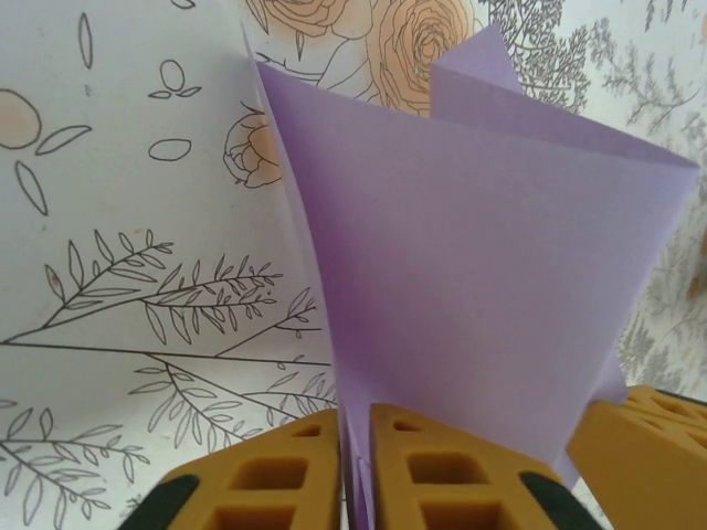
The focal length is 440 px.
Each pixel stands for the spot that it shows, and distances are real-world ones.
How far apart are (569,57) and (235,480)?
0.18 metres

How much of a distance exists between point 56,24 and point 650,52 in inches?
9.19

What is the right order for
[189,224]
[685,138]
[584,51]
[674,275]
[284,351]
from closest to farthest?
[189,224] < [284,351] < [584,51] < [685,138] < [674,275]

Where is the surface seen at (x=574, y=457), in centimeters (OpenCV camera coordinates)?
(6.0, 5.1, 11.5)

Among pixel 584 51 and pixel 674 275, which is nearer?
pixel 584 51

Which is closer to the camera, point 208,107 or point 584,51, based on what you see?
point 208,107

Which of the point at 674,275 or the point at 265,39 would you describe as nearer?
the point at 265,39

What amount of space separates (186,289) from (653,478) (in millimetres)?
117

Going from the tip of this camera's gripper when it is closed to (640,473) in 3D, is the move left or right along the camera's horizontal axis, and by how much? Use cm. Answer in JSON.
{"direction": "right", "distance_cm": 6.8}

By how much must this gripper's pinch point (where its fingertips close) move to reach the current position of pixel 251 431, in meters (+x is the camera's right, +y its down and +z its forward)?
(-0.028, 0.009, 0.022)

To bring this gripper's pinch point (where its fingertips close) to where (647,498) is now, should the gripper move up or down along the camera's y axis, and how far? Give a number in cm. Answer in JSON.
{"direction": "down", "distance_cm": 2.0}

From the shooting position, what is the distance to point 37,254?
3.07 inches

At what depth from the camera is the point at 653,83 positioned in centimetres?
20.8

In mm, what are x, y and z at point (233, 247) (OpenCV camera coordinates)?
(-26, -4, 100)

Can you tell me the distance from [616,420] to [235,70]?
12.4cm

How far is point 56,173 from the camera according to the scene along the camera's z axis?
7.7 centimetres

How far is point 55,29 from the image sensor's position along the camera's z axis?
2.85 inches

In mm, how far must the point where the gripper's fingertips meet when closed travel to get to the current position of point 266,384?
32

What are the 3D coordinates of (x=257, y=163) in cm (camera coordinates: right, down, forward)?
(-2.1, -2.3, 9.9)

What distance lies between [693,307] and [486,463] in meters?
0.37

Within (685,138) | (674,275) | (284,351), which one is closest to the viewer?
(284,351)

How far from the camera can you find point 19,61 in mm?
70

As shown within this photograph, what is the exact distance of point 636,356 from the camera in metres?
0.29

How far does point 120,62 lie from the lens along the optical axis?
0.08 metres

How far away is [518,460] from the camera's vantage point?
66mm

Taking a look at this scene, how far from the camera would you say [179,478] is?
64 millimetres
